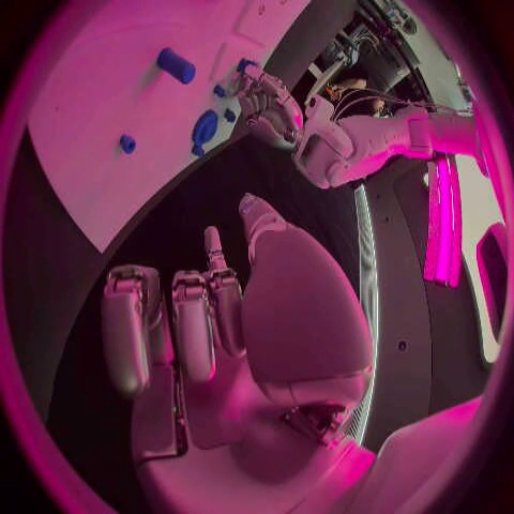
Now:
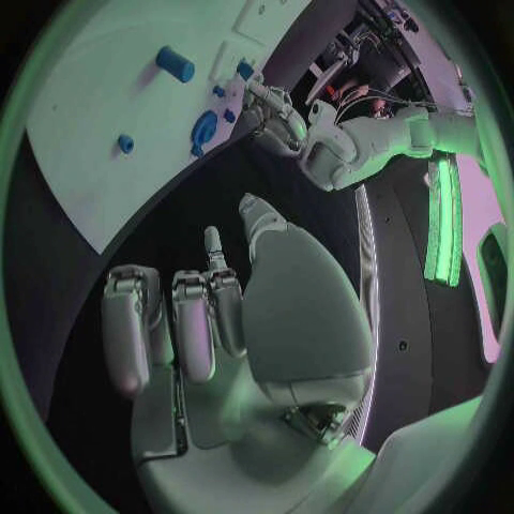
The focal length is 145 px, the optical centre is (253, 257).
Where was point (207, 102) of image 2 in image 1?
[207, 102]
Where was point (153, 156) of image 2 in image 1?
[154, 156]
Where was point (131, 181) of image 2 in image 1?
[132, 180]
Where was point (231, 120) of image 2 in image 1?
[232, 120]
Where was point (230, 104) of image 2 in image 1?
[231, 104]
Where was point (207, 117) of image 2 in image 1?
[207, 116]
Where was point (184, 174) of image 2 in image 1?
[185, 174]
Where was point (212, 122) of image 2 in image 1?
[213, 122]
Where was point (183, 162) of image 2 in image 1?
[184, 161]
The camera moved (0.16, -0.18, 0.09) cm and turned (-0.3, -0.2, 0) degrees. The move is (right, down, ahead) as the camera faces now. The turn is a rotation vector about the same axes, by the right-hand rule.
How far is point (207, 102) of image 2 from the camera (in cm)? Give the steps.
In image 1: (207, 102)
Lens distortion: too large to triangulate
Depth ≈ 18.0 cm
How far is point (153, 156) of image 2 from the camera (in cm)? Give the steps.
In image 1: (154, 156)
Lens distortion: too large to triangulate
Depth ≈ 16.4 cm
